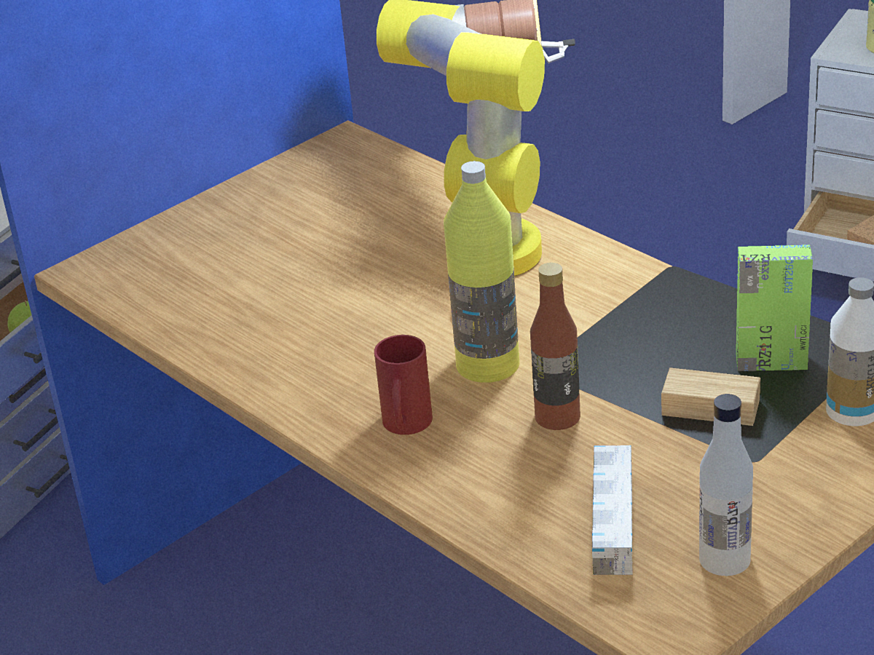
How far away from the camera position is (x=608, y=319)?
8.312 feet

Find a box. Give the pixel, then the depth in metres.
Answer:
(612,511), 2.125 metres

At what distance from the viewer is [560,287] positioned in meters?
2.231

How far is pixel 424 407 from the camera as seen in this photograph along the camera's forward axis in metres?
2.339

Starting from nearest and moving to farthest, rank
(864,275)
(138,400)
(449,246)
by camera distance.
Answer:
(449,246) → (138,400) → (864,275)

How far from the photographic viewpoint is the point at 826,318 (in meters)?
3.602

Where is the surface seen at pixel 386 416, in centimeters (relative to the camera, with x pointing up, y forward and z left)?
(-11.7, 234.6, 6.6)

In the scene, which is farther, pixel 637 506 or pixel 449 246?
pixel 449 246

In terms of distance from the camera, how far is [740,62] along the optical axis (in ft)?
13.857

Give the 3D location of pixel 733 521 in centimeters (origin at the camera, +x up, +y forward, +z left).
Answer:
(-22.1, 203.3, -33.8)

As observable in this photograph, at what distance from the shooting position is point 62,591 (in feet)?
10.175

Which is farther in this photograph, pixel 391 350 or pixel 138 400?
pixel 138 400

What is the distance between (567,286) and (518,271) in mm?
79

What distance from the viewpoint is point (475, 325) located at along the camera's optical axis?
7.807ft

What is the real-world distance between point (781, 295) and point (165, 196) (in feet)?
3.460

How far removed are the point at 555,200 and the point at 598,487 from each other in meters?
1.969

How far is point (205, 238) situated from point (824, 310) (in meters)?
1.417

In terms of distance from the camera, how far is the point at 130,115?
2.767m

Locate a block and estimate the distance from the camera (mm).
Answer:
[701,391], 2312 mm
